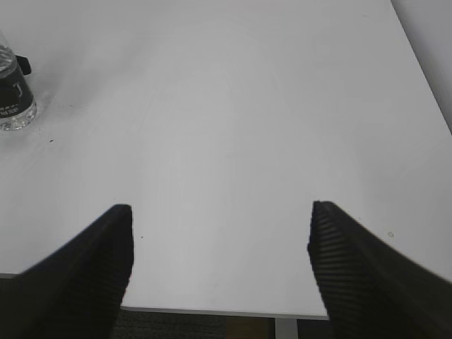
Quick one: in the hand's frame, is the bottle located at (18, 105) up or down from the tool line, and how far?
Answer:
Down 42 mm
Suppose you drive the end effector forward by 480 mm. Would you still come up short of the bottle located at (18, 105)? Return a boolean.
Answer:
False
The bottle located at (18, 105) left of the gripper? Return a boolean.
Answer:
True
